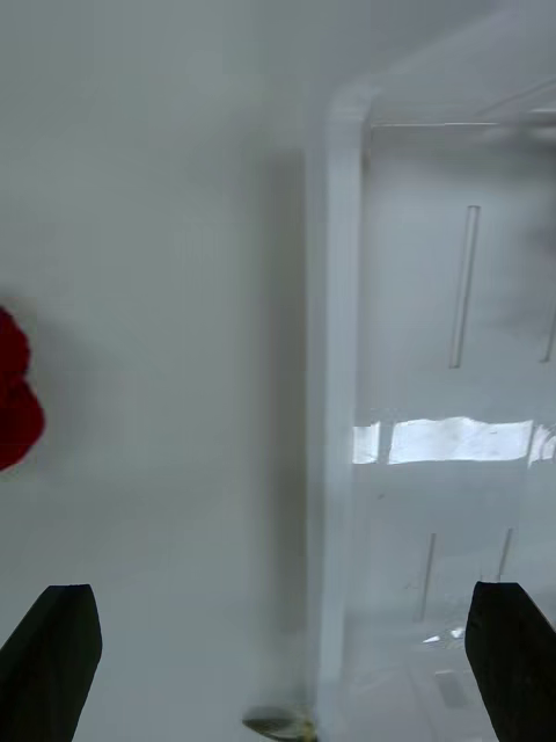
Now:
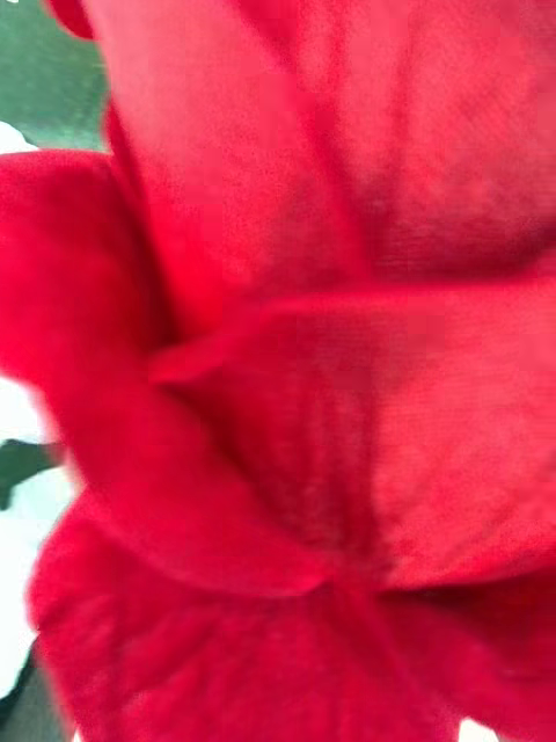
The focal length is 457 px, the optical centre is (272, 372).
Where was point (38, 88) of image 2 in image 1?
out of view
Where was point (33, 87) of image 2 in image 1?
out of view
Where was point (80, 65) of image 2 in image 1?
out of view
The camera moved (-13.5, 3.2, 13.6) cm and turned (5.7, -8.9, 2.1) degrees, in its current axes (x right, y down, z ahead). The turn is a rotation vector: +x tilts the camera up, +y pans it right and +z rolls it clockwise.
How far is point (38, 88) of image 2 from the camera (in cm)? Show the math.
Match in image 1: out of view, so can't triangulate
Estimated depth ≈ 7.4 cm
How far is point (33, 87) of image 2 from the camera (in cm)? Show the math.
Match in image 1: out of view, so can't triangulate
Estimated depth ≈ 7.4 cm
